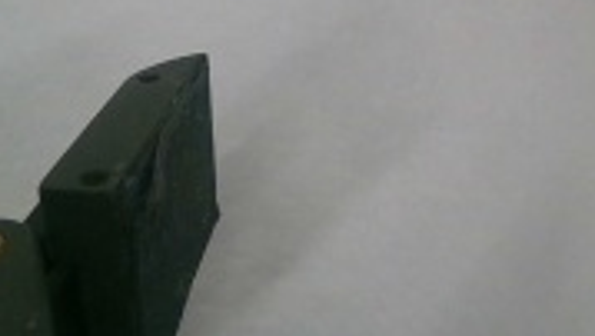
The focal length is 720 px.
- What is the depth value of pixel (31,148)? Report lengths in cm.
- 12.7 cm
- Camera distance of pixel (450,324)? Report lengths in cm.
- 14.1 cm
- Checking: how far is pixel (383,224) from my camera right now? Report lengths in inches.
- 5.6 in
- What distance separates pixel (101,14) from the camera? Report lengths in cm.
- 13.7 cm
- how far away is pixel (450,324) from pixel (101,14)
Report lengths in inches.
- 3.5 in
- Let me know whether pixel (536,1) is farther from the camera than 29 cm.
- No
